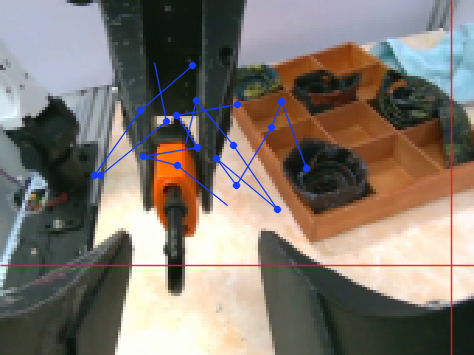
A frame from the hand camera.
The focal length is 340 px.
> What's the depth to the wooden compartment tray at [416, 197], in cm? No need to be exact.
approx. 41 cm
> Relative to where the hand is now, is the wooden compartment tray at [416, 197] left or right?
right
